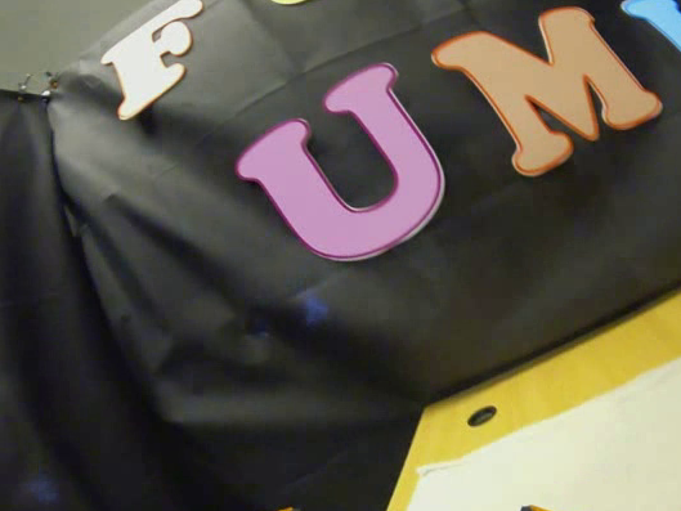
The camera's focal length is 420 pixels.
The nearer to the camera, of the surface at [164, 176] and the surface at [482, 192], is the surface at [482, 192].
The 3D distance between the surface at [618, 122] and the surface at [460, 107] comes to 0.27 m.
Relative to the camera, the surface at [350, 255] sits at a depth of 0.66 m.
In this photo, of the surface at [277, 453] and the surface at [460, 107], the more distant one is the surface at [277, 453].
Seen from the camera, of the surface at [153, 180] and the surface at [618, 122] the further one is the surface at [153, 180].
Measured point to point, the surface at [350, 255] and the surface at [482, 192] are 0.24 m apart.
